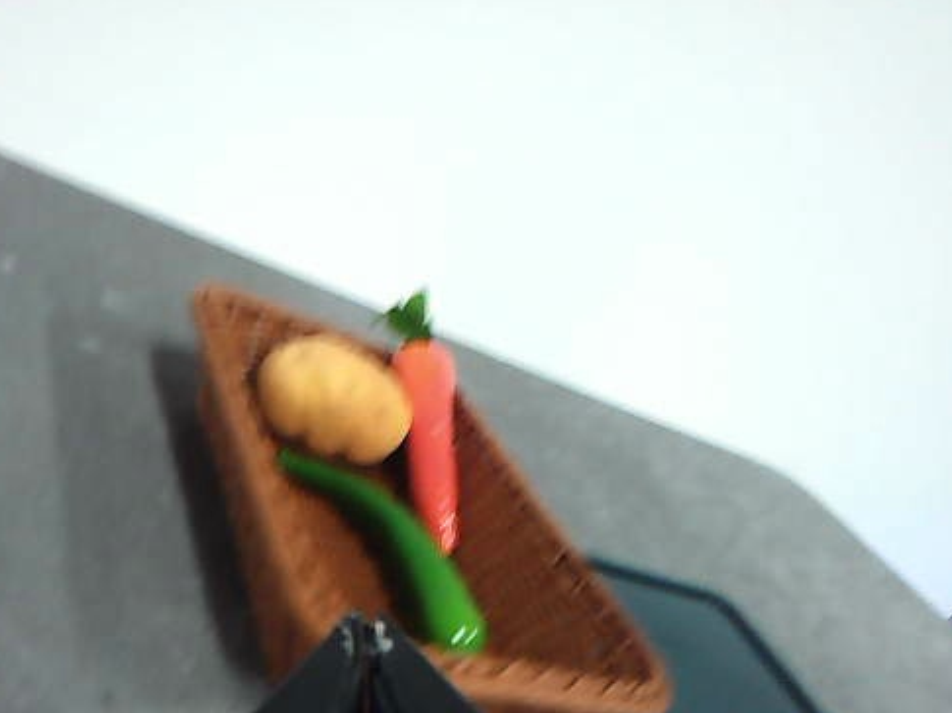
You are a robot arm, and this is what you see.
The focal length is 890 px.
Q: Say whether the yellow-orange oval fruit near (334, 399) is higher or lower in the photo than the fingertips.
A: In the photo, the yellow-orange oval fruit near (334, 399) appears higher than the fingertips.
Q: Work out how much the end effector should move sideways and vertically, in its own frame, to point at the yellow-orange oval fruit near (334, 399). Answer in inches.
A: The alignment correction needed for the yellow-orange oval fruit near (334, 399) in the gripper's frame is 0.7 in to the left and 2.6 in down.
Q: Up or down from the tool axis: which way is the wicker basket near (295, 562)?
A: In the gripper frame, the vertical direction toward the wicker basket near (295, 562) is down.
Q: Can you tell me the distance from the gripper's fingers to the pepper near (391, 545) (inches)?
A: Measured from the fingertips, the pepper near (391, 545) is 12.2 in away.
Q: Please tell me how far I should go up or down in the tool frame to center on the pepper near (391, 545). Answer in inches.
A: In the gripper's own frame, the vertical correction needed to align with the pepper near (391, 545) is 4.7 in down.
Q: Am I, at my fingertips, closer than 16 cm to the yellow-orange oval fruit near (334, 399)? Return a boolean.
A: False
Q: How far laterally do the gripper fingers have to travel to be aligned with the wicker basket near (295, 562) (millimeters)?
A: The TCP must translate sideways to align with the wicker basket near (295, 562), by 26 mm to the left.
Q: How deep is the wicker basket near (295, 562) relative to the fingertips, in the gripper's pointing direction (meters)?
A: The forward distance from the fingertips along the tool axis to the wicker basket near (295, 562) is 0.175 m.
